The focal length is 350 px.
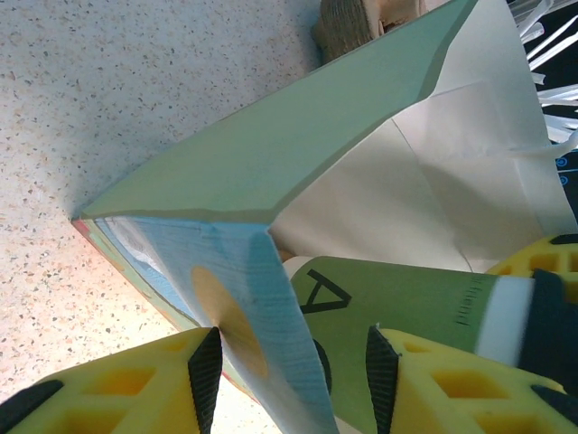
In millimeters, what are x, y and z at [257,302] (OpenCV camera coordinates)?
(-7, 18, 75)

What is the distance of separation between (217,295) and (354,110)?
0.062 metres

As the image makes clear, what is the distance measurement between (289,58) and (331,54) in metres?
0.049

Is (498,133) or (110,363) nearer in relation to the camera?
(110,363)

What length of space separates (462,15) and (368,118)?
0.062 metres

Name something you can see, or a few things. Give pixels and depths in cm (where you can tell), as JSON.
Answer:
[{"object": "tall green paper bag", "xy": [271, 153]}, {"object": "speckled counter", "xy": [135, 89], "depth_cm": 29.6}]

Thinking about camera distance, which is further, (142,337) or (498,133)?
(142,337)

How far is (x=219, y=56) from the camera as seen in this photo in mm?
344

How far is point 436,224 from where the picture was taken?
0.753 feet

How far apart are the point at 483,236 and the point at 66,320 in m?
0.298

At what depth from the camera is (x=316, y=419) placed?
89 millimetres

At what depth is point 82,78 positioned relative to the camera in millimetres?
272

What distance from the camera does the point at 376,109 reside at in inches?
3.58

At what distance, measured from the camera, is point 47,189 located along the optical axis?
25.6cm

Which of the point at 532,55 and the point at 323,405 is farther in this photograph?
the point at 532,55

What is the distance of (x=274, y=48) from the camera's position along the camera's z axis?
38.4 centimetres

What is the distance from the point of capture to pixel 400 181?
0.729ft

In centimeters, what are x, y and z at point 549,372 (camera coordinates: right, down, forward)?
(6.9, 4.1, 9.2)
